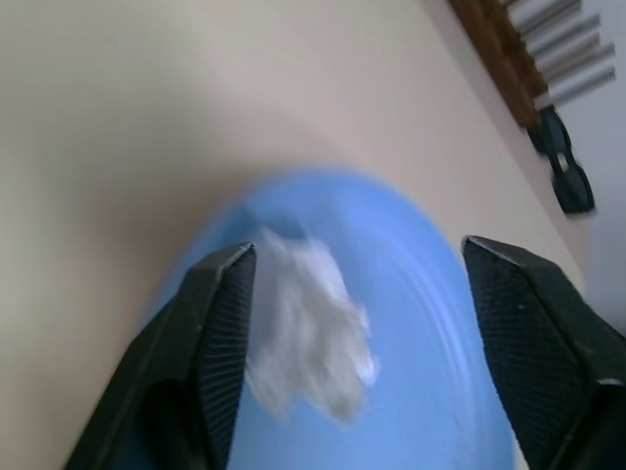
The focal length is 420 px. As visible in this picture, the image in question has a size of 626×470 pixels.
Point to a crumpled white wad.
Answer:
(305, 329)

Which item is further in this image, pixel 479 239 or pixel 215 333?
pixel 479 239

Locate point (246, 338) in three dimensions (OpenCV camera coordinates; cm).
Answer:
(-1.4, 2.2, 9.0)

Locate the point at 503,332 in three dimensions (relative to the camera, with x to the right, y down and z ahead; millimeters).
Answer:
(38, 19, 82)

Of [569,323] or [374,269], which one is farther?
[374,269]

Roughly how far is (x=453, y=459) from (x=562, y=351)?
0.175 metres

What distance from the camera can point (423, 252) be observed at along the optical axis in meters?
0.230

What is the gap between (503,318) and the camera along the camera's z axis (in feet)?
0.269

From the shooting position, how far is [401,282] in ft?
0.721

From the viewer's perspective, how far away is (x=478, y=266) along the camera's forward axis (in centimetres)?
9.4

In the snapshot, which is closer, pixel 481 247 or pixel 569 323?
pixel 569 323

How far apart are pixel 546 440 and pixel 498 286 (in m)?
0.028

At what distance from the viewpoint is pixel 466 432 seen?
21.8 centimetres

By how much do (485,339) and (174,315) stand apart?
0.067 meters

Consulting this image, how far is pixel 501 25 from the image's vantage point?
455 millimetres

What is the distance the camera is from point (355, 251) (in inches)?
7.79

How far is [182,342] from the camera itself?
0.063m
